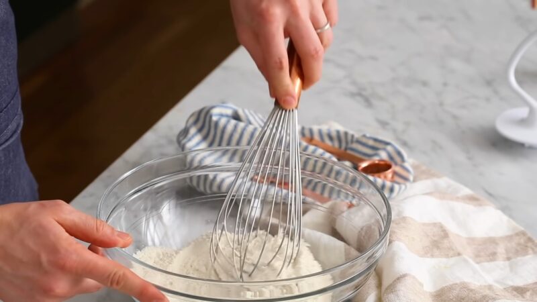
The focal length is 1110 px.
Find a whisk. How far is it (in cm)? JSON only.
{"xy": [264, 195], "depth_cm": 99.8}
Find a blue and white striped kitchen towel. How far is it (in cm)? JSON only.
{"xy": [250, 126], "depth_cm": 120.1}
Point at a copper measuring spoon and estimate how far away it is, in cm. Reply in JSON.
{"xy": [358, 161], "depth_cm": 119.0}
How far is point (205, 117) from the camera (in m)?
1.21
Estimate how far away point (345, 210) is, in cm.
105.5
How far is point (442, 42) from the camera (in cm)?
153.6
